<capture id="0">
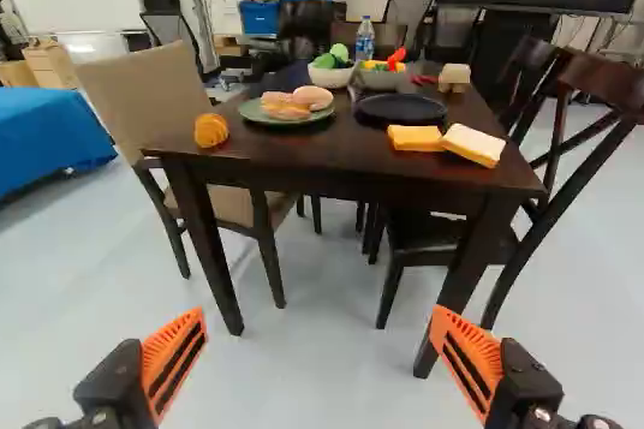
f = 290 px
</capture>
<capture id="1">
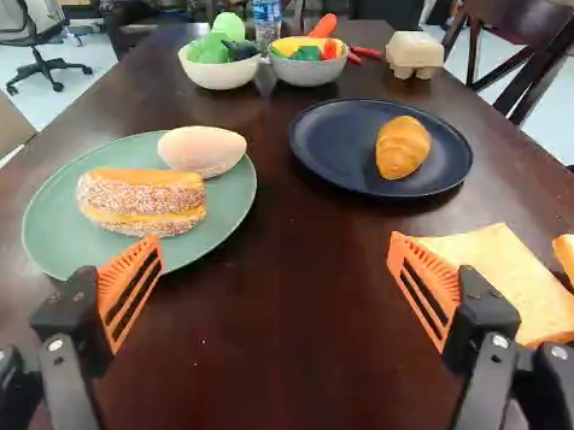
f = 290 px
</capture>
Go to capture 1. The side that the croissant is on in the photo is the right.
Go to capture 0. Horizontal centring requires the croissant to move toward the right.
